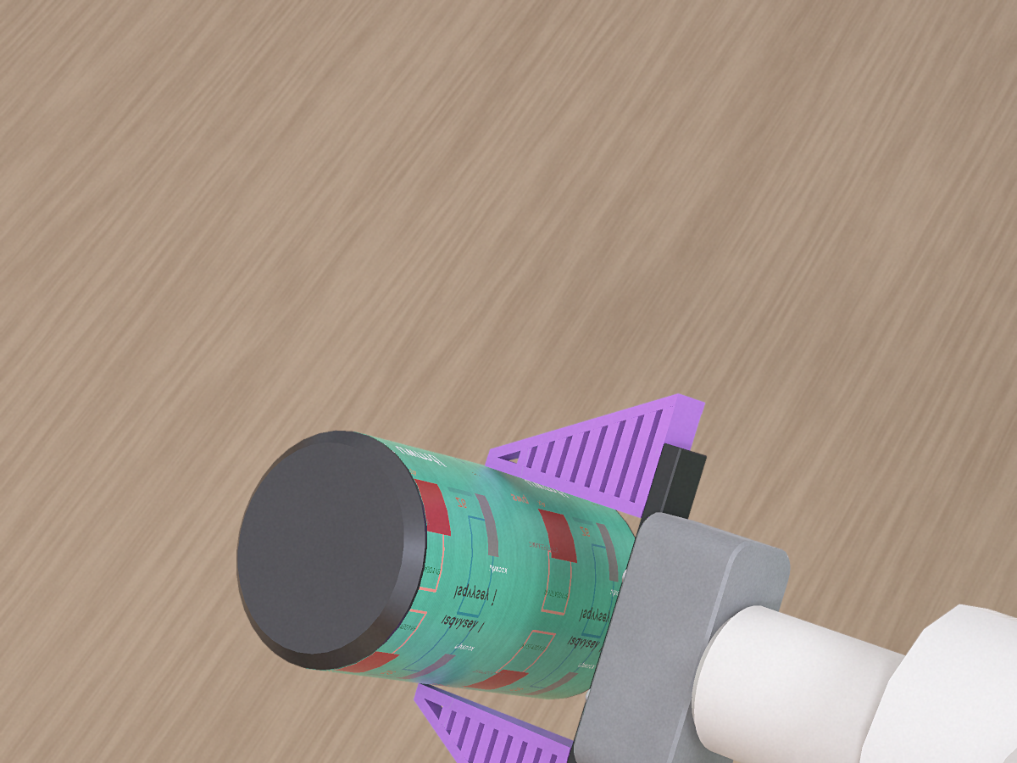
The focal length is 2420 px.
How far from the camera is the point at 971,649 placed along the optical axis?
585mm

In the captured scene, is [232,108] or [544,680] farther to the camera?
[232,108]

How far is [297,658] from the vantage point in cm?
66.0

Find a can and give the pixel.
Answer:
(428, 569)

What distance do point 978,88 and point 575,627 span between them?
5.892 ft

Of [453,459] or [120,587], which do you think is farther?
[120,587]

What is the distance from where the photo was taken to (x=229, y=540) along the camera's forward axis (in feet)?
6.867

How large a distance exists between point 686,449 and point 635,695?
7.0 centimetres

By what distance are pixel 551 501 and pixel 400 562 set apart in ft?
0.267

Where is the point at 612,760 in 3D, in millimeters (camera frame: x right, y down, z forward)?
(28, 101, 648)

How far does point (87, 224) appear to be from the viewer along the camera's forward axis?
2.331 meters

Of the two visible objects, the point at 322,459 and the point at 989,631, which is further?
the point at 322,459

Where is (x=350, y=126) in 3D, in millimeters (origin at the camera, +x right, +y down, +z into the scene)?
(-157, -253, 2402)

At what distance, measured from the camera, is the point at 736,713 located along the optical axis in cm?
62.6

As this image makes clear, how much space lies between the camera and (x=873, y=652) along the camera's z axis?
0.620 meters

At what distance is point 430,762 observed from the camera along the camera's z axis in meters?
1.950

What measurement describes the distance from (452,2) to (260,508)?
1885mm

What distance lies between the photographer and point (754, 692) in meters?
0.623
